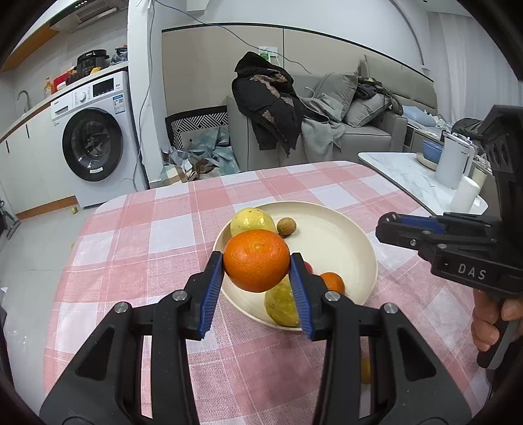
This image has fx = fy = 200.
Claim one says the dark jacket at (264, 93) is the smaller object; claim two says the orange at (257, 257) is the smaller object. Which is right, claim one or claim two? Format: JSON
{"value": "claim two"}
Suppose a person claims the orange at (257, 257) is farther from the lens than the small brown longan-like fruit at (286, 226). Is that person wrong or right? Format: JSON
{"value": "wrong"}
In a depth image where larger numbers mean farther from the camera, which would have the larger value, the small brown longan-like fruit at (286, 226) or the orange at (257, 257)? Format: JSON
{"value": "the small brown longan-like fruit"}
